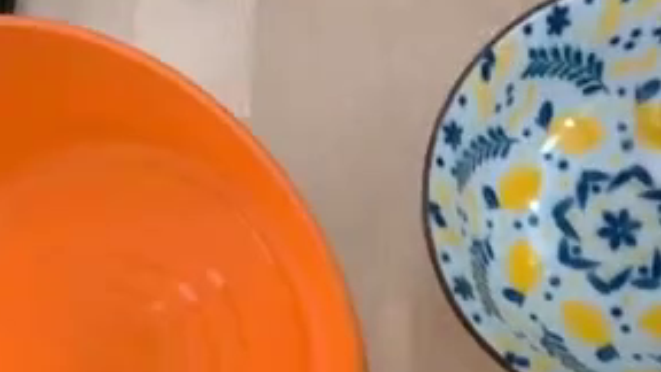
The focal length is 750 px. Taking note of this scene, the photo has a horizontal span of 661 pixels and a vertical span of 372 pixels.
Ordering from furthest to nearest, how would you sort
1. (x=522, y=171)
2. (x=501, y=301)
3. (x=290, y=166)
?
1. (x=290, y=166)
2. (x=522, y=171)
3. (x=501, y=301)

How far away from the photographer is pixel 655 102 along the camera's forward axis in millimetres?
240

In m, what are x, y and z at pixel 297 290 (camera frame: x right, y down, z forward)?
(-0.006, 0.019, 0.134)

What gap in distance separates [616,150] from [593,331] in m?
0.060

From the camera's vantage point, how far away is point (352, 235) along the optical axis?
0.263m

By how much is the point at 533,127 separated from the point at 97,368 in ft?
0.513

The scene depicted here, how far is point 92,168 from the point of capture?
0.142 m

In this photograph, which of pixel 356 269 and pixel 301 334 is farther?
pixel 356 269

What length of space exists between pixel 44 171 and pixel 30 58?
29 millimetres

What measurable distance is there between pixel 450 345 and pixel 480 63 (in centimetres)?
9.4

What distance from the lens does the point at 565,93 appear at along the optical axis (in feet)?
0.785

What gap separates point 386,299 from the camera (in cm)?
25.5

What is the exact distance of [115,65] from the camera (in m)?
0.116

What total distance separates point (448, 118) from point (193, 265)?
0.316 ft

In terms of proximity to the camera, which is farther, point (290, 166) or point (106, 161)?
point (290, 166)

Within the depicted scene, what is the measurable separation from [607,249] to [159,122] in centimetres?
16.3

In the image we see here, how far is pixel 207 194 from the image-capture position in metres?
0.140

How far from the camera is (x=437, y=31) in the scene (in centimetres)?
28.0

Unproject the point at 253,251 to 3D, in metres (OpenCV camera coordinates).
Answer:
(-0.015, 0.012, 0.139)

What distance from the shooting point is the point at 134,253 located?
14.4 centimetres

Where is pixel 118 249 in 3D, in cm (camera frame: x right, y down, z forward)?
(-4.2, 1.3, 14.4)

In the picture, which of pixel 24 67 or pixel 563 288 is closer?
pixel 24 67

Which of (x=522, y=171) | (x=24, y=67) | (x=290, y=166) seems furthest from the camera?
(x=290, y=166)
